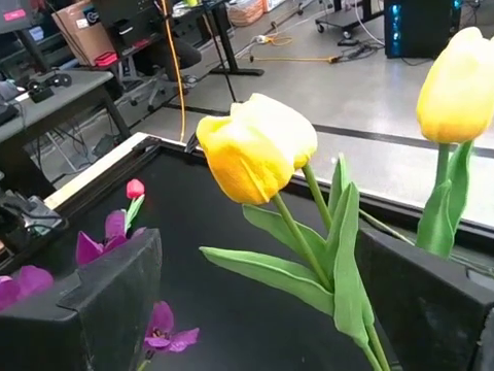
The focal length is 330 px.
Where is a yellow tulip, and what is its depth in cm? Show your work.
Position in the image: (461, 89)
Edges: (445, 142), (479, 32)
Apparent size = sqrt((479 - 445)^2 + (142 - 32)^2) = 115 px
Actual size: about 4.5 cm
Depth = focal length * actual size / apparent size = 330 * 4.5 / 115 = 12.9 cm
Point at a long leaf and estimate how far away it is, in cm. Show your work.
Position in the image: (270, 269)
Edges: (264, 284), (276, 257)
Apparent size = sqrt((276 - 264)^2 + (284 - 257)^2) = 30 px
Actual size: about 1.5 cm
Depth = focal length * actual size / apparent size = 330 * 1.5 / 30 = 16.5 cm
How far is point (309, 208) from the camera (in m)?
0.545
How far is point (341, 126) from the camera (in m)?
2.238
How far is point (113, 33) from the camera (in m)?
2.176
